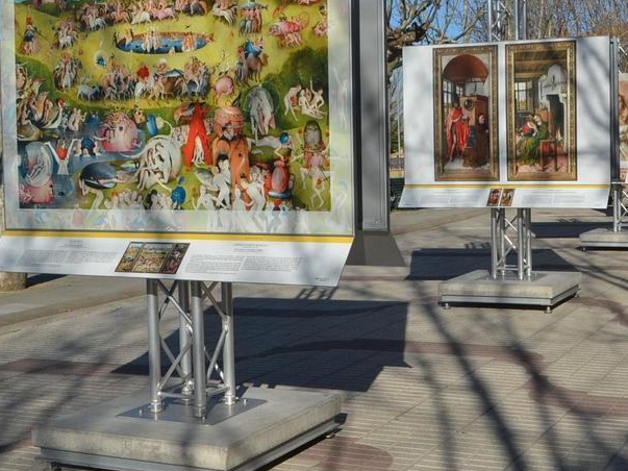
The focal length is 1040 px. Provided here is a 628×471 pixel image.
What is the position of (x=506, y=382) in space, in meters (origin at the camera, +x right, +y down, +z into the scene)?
(1.53, 1.17, 8.19)

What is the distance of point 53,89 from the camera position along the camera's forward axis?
6503mm

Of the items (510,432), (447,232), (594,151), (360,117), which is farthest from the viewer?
(447,232)

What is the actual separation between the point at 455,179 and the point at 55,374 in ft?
18.0

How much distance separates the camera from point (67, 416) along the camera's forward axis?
6.48 metres

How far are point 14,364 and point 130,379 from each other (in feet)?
5.33

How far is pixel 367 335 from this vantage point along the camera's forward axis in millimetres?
10653

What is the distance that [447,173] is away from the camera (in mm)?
12642

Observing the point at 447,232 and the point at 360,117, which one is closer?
the point at 360,117

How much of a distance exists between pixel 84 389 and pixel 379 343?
9.49 feet

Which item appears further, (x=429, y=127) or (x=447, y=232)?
(x=447, y=232)

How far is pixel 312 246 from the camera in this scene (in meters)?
5.66

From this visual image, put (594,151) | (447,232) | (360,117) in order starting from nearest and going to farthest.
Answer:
1. (360,117)
2. (594,151)
3. (447,232)

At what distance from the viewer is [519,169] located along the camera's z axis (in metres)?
12.4

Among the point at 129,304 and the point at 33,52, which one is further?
the point at 129,304

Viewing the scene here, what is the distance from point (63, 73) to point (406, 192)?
6994mm

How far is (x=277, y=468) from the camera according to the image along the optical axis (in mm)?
6232

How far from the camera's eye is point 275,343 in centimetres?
1035

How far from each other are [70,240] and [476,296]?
6.48m

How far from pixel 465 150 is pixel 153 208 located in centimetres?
704

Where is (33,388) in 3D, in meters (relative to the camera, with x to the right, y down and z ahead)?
(-2.25, 1.23, 8.78)

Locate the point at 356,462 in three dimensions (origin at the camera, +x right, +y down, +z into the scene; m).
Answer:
(0.26, 1.35, 6.26)

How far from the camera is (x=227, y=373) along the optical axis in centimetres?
643
